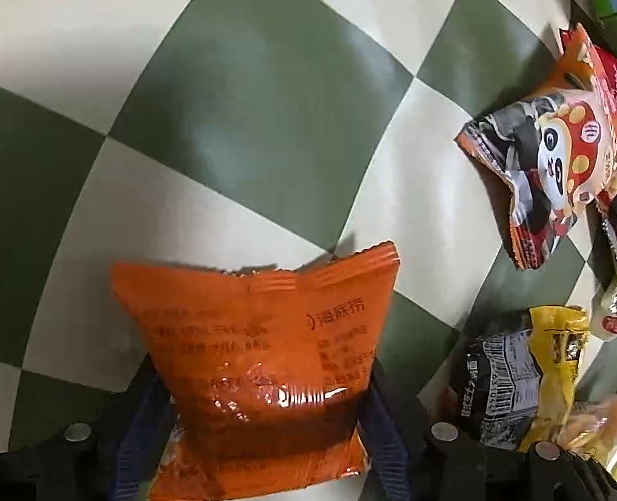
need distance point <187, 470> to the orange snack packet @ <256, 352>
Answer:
about 4.7 cm
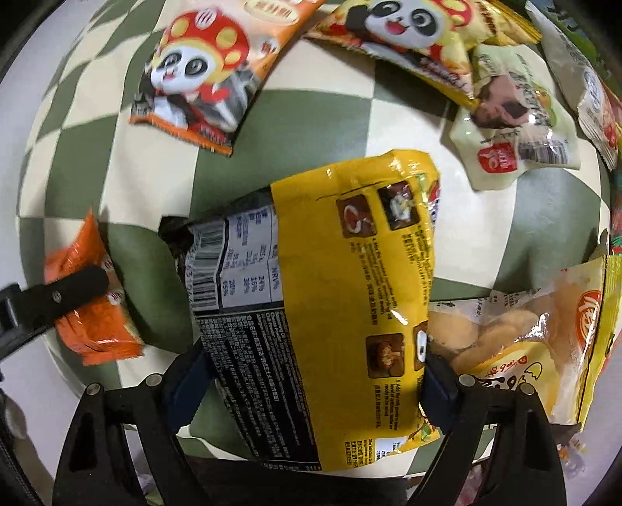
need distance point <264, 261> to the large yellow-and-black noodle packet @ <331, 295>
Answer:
about 2.6 cm
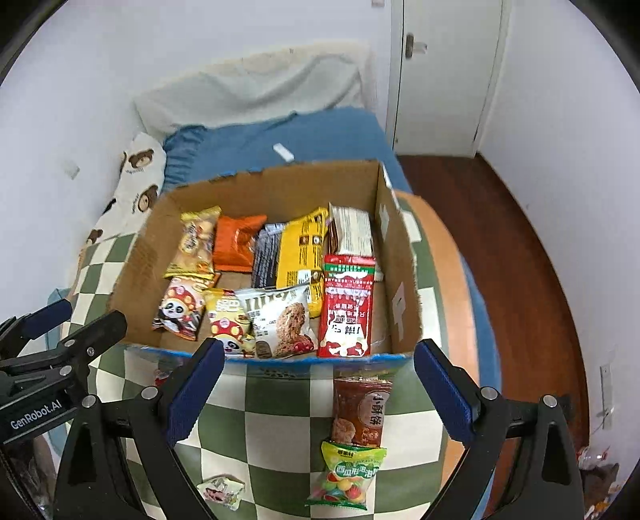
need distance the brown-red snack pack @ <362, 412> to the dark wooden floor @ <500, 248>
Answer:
about 152.6 cm
